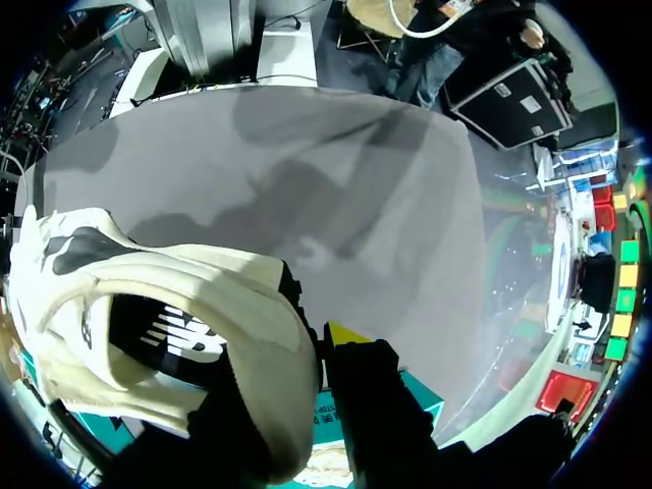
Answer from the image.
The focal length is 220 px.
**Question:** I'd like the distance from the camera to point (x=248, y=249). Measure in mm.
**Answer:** 336 millimeters.

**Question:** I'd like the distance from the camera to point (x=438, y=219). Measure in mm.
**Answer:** 420 millimeters.

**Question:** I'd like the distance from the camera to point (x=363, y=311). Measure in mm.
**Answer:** 376 millimeters.

